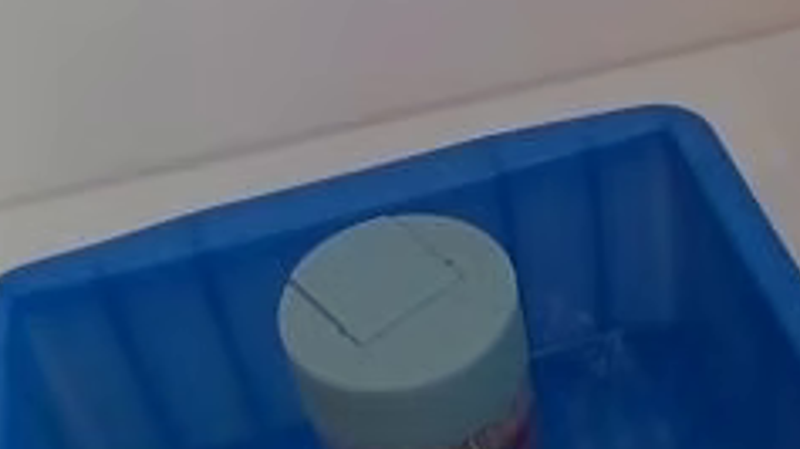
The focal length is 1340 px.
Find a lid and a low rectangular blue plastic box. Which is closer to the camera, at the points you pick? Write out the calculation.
Lid: at (400, 322), depth ≈ 25.7 cm
Low rectangular blue plastic box: at (713, 423), depth ≈ 32.8 cm
Compare the depths: 25.7 < 32.8
Closer to the camera: lid
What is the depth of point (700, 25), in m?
0.459
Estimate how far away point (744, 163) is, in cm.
41.5
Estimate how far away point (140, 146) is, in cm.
42.6
